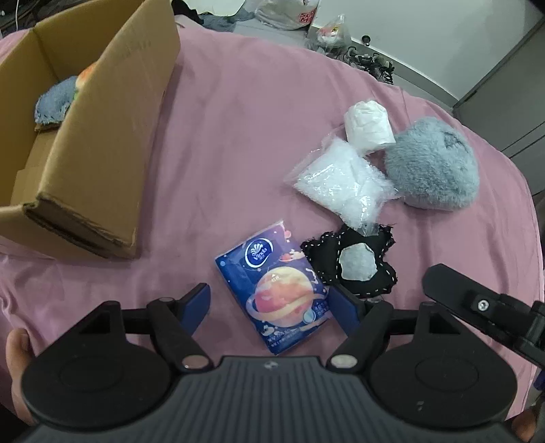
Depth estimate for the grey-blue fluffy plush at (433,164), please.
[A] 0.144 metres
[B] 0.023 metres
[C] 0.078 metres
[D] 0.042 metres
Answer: A
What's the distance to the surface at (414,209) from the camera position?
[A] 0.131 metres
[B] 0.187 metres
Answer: B
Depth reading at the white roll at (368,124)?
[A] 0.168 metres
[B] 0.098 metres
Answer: A
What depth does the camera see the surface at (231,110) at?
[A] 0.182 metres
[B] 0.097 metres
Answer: A
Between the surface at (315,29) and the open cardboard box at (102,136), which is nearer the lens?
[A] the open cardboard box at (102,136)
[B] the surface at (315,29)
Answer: A
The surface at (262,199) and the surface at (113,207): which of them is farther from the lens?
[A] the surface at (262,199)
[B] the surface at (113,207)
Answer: A
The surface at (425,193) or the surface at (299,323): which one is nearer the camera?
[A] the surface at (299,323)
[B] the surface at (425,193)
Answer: A
